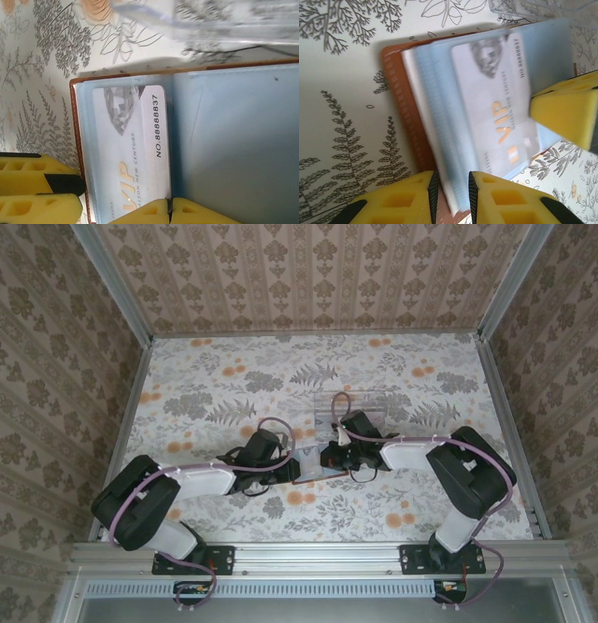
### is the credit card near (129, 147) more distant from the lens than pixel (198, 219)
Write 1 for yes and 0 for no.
1

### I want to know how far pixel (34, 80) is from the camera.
20.7 centimeters

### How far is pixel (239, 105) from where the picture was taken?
7.1 centimeters

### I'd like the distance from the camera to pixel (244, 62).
7.5 centimeters

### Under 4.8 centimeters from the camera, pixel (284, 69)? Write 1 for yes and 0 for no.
0

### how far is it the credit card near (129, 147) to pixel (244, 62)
6.2 centimeters

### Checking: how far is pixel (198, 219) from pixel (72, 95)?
10.4 centimeters

